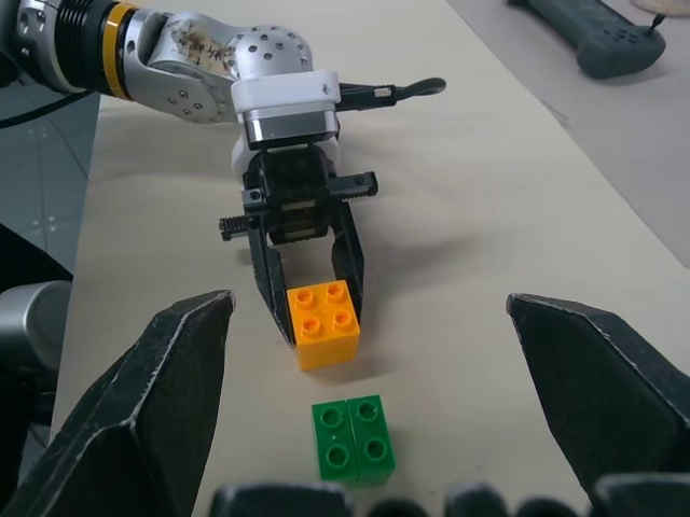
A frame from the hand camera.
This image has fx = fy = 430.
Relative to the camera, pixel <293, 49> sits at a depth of 257 mm.
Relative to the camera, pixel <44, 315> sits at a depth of 350 mm.
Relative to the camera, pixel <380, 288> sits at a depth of 252 mm.
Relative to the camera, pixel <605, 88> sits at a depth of 406 mm.
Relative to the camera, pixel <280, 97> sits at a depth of 208 mm.
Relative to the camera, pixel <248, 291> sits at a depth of 247 mm.
